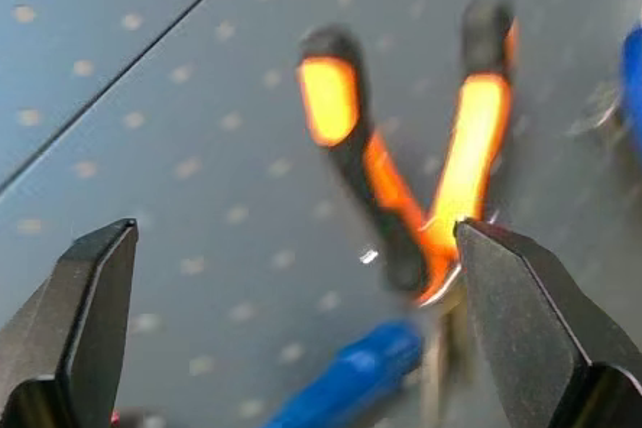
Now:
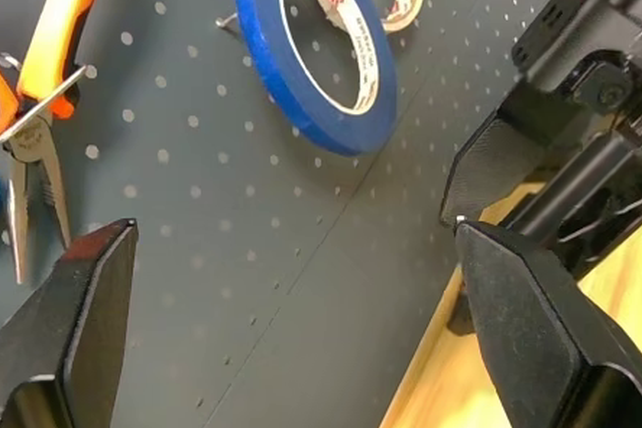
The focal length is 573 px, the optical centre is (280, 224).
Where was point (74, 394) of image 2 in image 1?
on the gripper
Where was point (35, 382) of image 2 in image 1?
on the gripper
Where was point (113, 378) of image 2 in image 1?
on the gripper
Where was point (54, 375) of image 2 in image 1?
on the gripper
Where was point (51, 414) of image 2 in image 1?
on the gripper
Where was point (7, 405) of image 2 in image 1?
on the gripper
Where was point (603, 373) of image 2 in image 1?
on the gripper
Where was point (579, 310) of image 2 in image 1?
on the gripper
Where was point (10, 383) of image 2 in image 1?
on the gripper
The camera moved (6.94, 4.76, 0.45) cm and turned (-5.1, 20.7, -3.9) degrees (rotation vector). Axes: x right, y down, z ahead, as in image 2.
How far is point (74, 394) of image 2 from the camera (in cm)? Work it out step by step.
In image 1: it moves with the camera, so can't triangulate
Estimated depth ≈ 8.1 cm
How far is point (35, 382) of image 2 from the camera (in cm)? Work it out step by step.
In image 1: it moves with the camera, so can't triangulate
Estimated depth ≈ 7.6 cm
